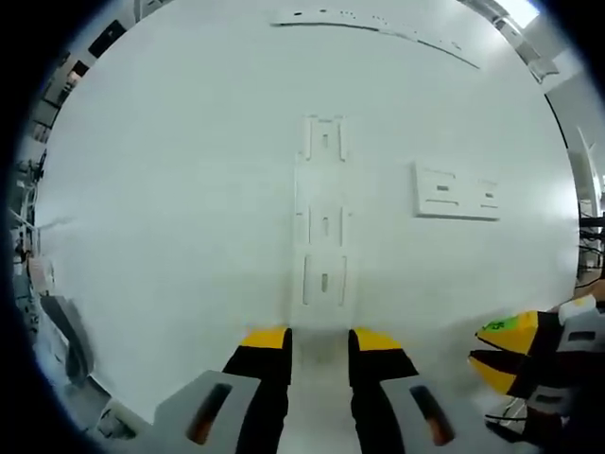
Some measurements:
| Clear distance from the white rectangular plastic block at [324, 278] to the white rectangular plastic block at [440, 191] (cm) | 5.7 |
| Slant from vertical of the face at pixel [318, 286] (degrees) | 90 |
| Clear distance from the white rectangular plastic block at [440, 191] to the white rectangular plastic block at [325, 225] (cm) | 5.2 |
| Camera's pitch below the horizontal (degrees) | 86 |
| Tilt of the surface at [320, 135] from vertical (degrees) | 90 |
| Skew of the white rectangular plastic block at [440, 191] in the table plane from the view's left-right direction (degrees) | 2 |
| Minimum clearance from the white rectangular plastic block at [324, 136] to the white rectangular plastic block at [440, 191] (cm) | 5.0 |
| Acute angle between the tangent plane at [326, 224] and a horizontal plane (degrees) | 0 |
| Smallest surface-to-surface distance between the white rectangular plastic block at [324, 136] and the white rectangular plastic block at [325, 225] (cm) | 2.8 |
